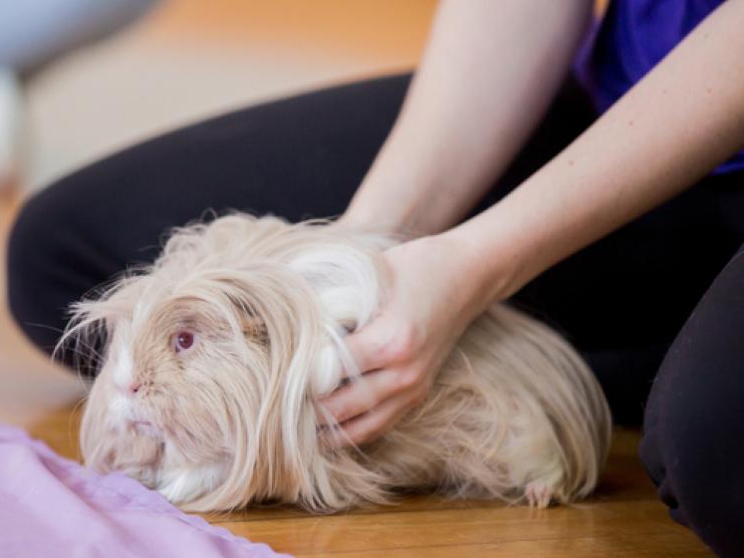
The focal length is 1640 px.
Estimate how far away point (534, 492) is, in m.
0.834
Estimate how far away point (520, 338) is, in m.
0.844
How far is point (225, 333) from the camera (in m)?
0.775
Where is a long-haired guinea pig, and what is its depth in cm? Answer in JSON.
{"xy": [285, 350], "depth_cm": 77.1}
